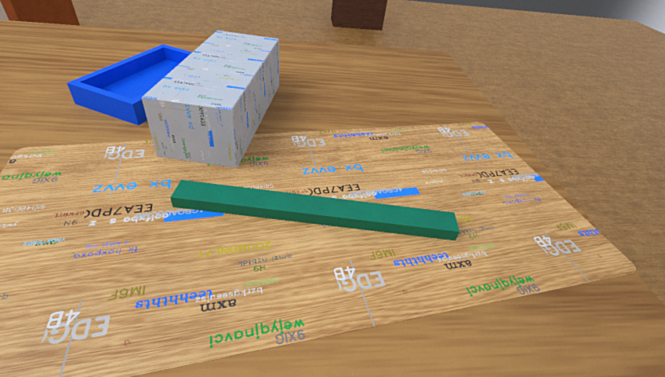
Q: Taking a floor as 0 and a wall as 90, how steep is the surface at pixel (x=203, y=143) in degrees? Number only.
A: 90
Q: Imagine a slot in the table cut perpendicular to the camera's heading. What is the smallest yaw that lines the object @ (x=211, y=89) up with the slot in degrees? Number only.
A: 84
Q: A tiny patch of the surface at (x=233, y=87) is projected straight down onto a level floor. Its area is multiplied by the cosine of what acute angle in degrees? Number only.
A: 0
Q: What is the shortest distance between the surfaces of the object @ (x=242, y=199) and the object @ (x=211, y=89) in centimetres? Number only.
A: 4.1
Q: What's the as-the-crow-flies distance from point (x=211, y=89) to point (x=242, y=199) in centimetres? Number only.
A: 11.9
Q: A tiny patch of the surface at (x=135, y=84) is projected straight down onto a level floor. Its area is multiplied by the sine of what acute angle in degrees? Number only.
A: 90
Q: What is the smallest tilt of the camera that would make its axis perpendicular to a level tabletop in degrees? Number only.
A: 50
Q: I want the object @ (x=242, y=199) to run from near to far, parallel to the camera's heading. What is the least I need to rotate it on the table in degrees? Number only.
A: 89
